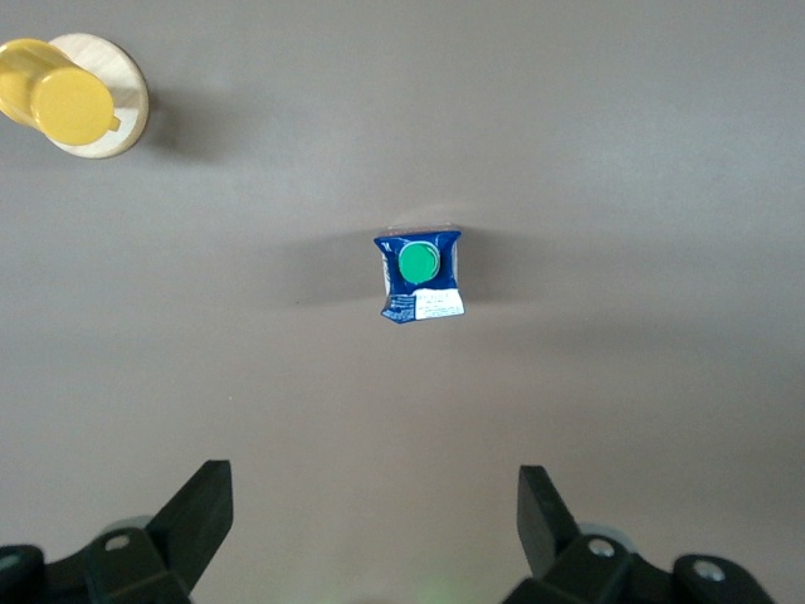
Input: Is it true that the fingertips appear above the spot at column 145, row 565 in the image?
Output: yes
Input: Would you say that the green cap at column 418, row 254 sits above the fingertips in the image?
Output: yes
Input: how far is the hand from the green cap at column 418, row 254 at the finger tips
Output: ~9 inches
